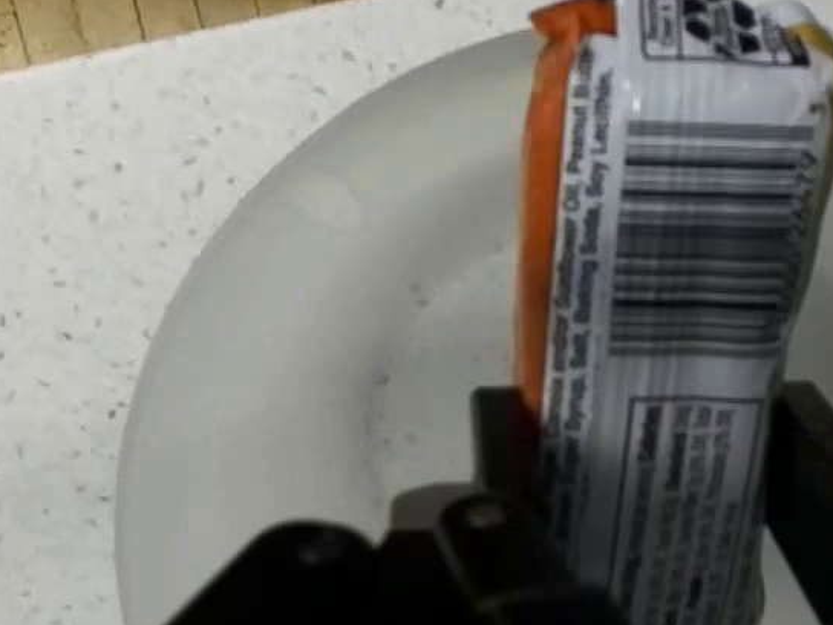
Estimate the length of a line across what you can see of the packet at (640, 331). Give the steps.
Actual size ≈ 3.7 cm
Endpoints: (515, 323), (788, 342)
Apparent size = sqrt((788 - 515)^2 + (342 - 323)^2) = 274 px
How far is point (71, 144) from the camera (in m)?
0.284
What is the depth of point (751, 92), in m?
0.137
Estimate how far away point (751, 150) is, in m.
0.140
